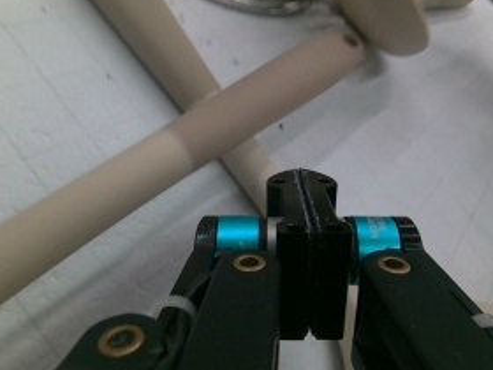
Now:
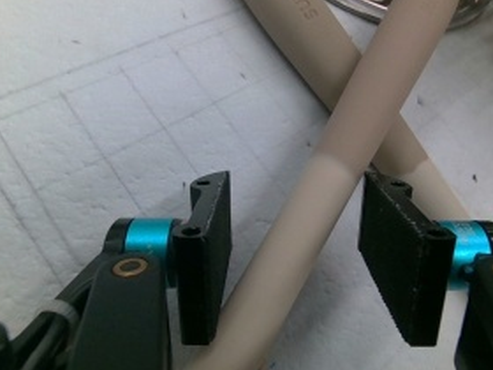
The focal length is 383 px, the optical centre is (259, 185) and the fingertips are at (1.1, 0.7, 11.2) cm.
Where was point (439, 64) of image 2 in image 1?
[260, 38]
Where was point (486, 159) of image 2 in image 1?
[296, 116]
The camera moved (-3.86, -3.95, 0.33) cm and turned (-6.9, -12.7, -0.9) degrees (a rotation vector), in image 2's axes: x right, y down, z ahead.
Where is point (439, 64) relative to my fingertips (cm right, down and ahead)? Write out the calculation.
In image 1: (260, 38)
Lens distortion: small
With the camera's turn undone = (260, 38) rotated by (6.9, 12.7, 0.9) degrees = (352, -22)
Parallax in x = 352 - 439 = -87 px
Pixels from centre = 352 - 259 = 93 px
Depth = (focal length * move right - pixels from centre * move ahead) / parallax = (383 * (-3.86) - 93 * 0.33) / (-87) = (-1478.38 - 30.69) / (-87) = -1509.07 / (-87) = 17.3 cm
Right of the camera ≈ 8.3 cm
Down from the camera ≈ -5.6 cm
From the fingertips = (right, down, depth) - fingertips = (8.3, -5.6, 17.3) - (1.1, 0.7, 11.2) = (7.2, -6.3, 6.1) cm
Between the fingers? no
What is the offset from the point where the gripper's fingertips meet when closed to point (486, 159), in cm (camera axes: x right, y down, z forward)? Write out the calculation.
In image 1: (296, 116)
Lens distortion: small
With the camera's turn undone = (296, 116) rotated by (6.9, 12.7, 0.9) degrees = (389, 64)
Parallax in x = 389 - 486 = -97 px
Pixels from centre = 389 - 259 = 130 px
Depth = (focal length * move right - pixels from centre * move ahead) / parallax = (383 * (-3.86) - 130 * 0.33) / (-97) = (-1478.38 - 42.9) / (-97) = -1521.28 / (-97) = 15.7 cm
Right of the camera = (x - centre x) * depth / focal length = (486 - 259) * 15.7 / 383 = 9.3 cm
Down from the camera = (y - centre y) * depth / focal length = (159 - 185) * 15.7 / 383 = -1.1 cm
From the fingertips = (right, down, depth) - fingertips = (9.3, -1.1, 15.7) - (1.1, 0.7, 11.2) = (8.2, -1.8, 4.5) cm
Between the fingers? no
